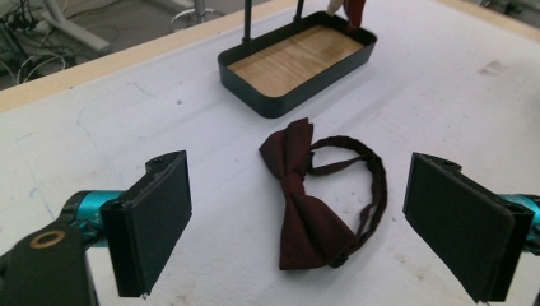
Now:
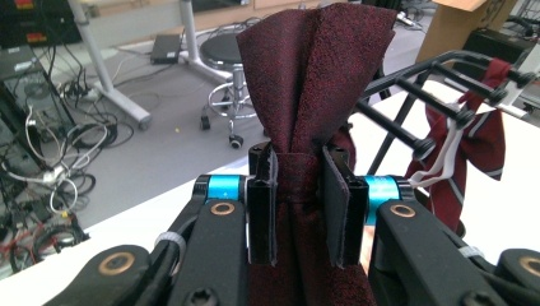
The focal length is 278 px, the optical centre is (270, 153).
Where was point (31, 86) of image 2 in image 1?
out of view
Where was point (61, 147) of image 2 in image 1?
[17, 78]
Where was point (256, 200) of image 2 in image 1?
on the gripper
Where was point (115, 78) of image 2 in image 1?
[65, 9]
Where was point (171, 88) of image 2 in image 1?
[130, 20]
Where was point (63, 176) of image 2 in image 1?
hidden
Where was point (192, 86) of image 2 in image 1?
[153, 17]
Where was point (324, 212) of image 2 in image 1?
on the gripper
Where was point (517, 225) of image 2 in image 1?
[423, 48]
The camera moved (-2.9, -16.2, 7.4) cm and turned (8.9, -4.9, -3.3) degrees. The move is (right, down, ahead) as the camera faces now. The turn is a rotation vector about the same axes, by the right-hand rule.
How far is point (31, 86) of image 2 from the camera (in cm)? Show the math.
Match in image 1: out of view, so can't triangulate
Depth: about 116.2 cm
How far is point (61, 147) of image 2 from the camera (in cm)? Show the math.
Match in image 1: (17, 78)
Lens distortion: small
Without the rotation = (17, 78) rotated by (-8.9, 4.9, 3.3) degrees = (67, 114)
Shift in y = 114 - 147 = -33 px
Pixels from centre = 114 - 153 = -39 px
Depth = (focal length * move down - pixels from centre * move ahead) / shift = (278 * (-16.2) - (-39) * 7.4) / (-33) = (-4503.6 - (-288.6)) / (-33) = -4215 / (-33) = 127.7 cm
